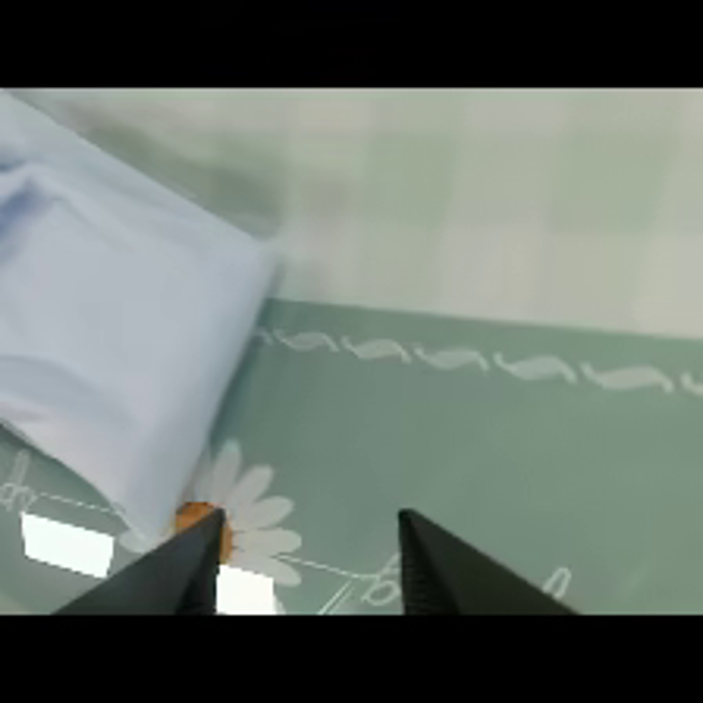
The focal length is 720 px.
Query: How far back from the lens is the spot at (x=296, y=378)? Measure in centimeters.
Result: ~35.6 cm
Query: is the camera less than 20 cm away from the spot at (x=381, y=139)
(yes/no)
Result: no
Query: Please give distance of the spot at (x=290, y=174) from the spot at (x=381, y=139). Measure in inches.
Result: ~1.8 in
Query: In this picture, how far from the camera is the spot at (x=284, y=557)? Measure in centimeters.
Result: ~38.5 cm
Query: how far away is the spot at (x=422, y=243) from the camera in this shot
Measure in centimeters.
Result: ~31.5 cm
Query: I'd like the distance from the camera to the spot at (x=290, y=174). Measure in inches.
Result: ~13.2 in
